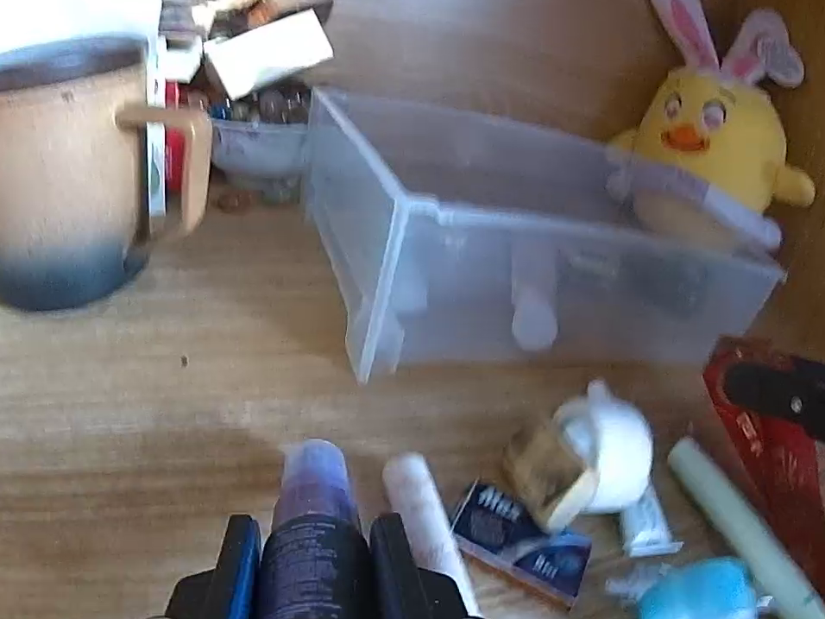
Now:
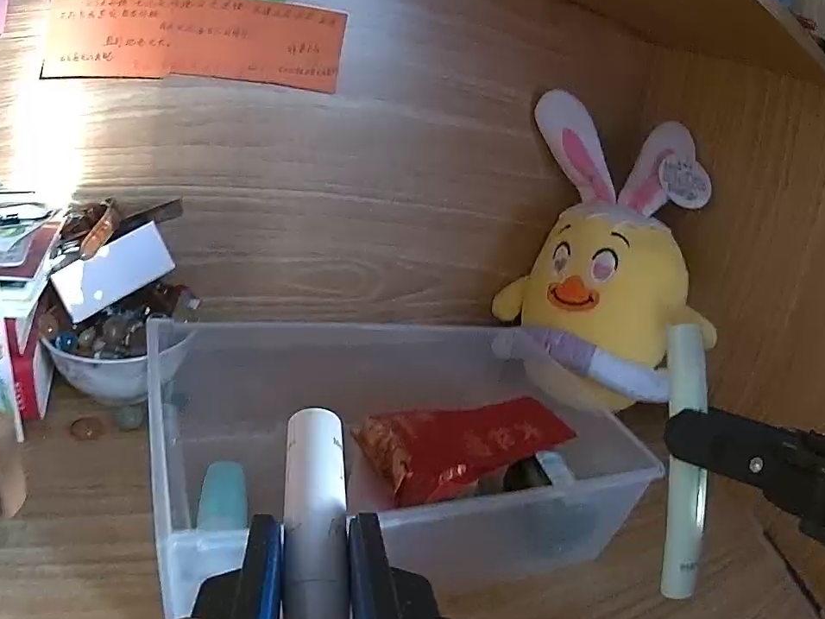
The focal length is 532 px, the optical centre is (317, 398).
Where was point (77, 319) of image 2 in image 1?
[232, 95]
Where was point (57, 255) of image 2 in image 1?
[210, 38]
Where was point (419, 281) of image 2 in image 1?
[540, 117]
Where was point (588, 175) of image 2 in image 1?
[694, 42]
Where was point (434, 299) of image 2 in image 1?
hidden
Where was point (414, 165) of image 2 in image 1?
[539, 8]
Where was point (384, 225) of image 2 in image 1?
[511, 58]
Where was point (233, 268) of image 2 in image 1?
[370, 79]
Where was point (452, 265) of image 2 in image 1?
[570, 107]
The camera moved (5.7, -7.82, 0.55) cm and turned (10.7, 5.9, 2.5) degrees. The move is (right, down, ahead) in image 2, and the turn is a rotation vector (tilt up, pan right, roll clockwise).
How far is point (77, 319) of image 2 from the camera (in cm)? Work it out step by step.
In image 1: (232, 95)
Lens distortion: too large to triangulate
Depth ≈ 29.7 cm
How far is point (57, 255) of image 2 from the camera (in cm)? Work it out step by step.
In image 1: (210, 38)
Lens distortion: too large to triangulate
Depth ≈ 29.4 cm
